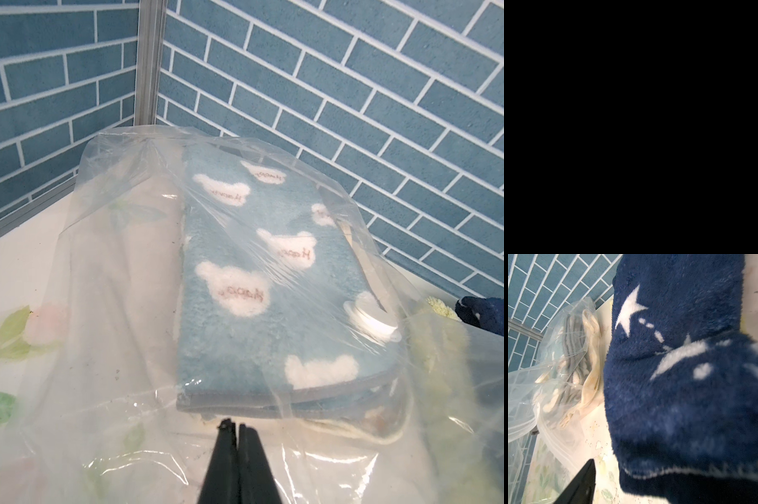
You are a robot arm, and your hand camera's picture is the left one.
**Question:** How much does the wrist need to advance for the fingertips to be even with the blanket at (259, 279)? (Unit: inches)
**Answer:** 7.0in

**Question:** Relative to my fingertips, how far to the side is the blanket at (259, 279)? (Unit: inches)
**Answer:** 1.0in right

